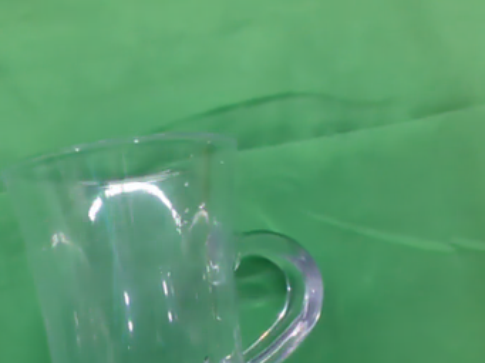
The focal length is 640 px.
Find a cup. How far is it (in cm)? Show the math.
Pixel: (137, 249)
Edge pixels: (44, 318), (308, 254)
Size in pixels = sqrt((308 - 44)^2 + (318 - 254)^2) = 272 px
Real size: about 12.1 cm
Depth = focal length * real size / size in pixels = 640 * 12.1 / 272 = 28.5 cm
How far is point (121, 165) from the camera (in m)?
0.286
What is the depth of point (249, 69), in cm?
28.8
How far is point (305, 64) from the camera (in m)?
0.288
